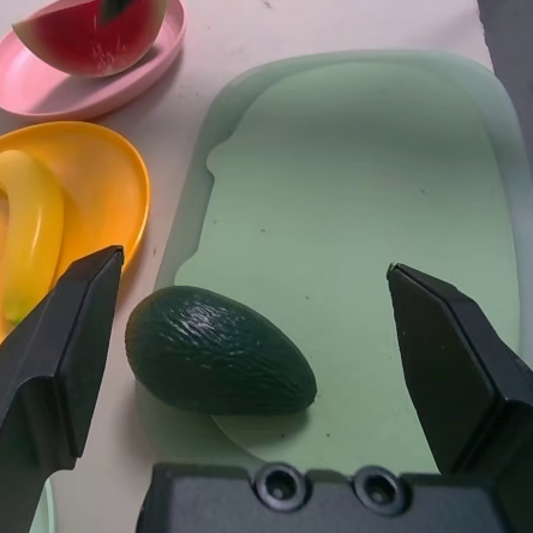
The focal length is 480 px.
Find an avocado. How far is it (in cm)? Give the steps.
Position in the image: (217, 351)
Opposite edges: (126, 327), (315, 390)
Size in the image = √((315 - 126)² + (390 - 327)²) = 199 px
Real size ≈ 9.0 cm
Depth = focal length · real size / size in the image = 480 · 9.0 / 199 = 21.7 cm
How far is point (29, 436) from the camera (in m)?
0.080
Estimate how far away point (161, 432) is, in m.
0.241
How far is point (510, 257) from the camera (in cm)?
24.9
